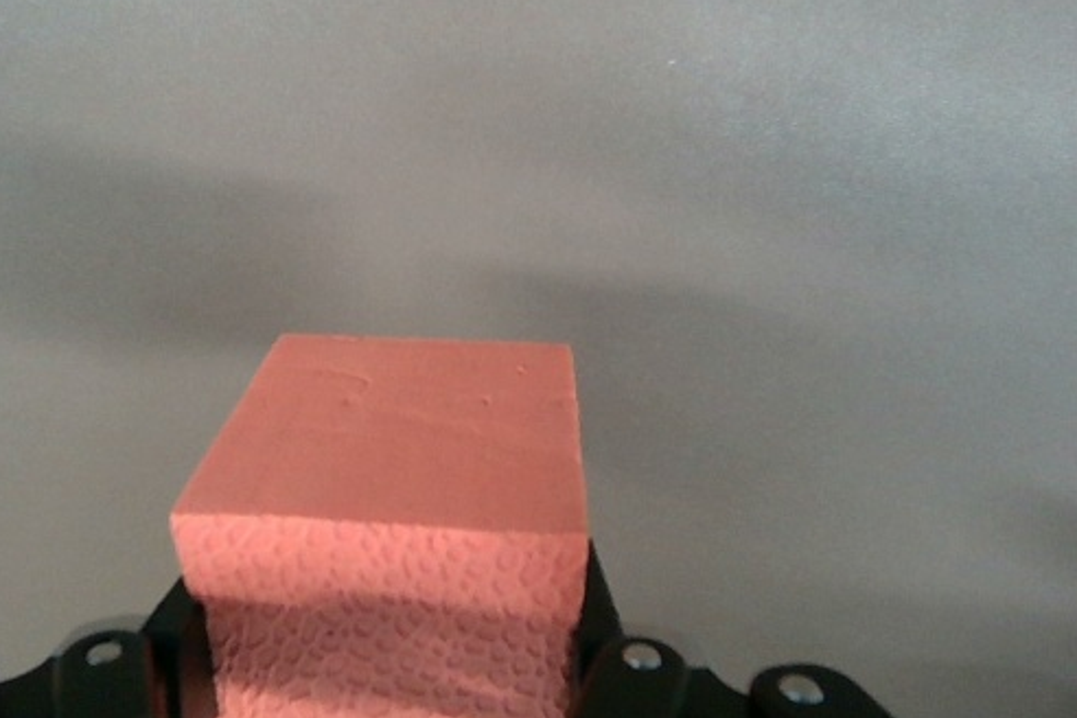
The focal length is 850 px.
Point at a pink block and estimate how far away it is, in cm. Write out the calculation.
Pixel: (381, 517)
Endpoints: (182, 565), (585, 565)
Span in the image = 585 - 182 = 403 px
True span ≈ 6.1 cm
Depth = focal length * true span / span in the image = 850 * 6.1 / 403 = 12.9 cm
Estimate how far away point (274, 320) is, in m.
0.30
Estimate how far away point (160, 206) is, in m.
0.29
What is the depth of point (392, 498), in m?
0.13
